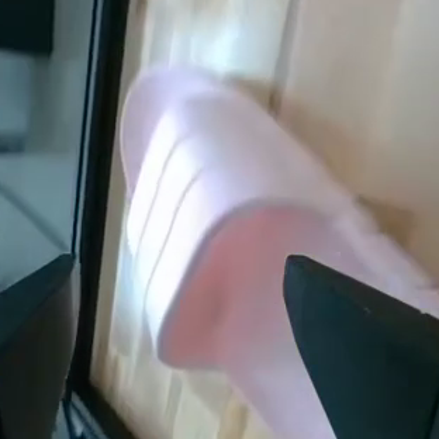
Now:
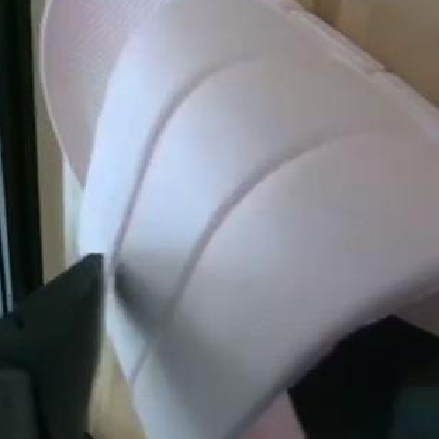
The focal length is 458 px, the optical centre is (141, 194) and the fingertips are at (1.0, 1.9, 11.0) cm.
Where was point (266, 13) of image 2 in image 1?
[237, 105]
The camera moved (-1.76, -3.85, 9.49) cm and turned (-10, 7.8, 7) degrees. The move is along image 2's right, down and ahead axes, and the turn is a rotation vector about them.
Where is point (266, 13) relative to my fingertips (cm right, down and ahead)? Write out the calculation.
Same point in image 1: (237, 105)
Lens distortion: small
With the camera's turn undone = (237, 105) rotated by (10, -7.8, -7) degrees = (160, 13)
Shift in x = 160 - 266 = -106 px
Pixels from centre = 160 - 141 = 19 px
Depth = (focal length * move right - pixels from centre * move ahead) / shift = (458 * (-1.76) - 19 * 9.49) / (-106) = (-806.08 - 180.31) / (-106) = -986.39 / (-106) = 9.3 cm
Right of the camera = (x - centre x) * depth / focal length = (266 - 141) * 9.3 / 458 = 2.5 cm
Down from the camera = (y - centre y) * depth / focal length = (13 - 194) * 9.3 / 458 = -3.7 cm
From the fingertips = (right, down, depth) - fingertips = (2.5, -3.7, 9.3) - (1.0, 1.9, 11.0) = (1.5, -5.6, -1.7) cm
Between the fingers? no
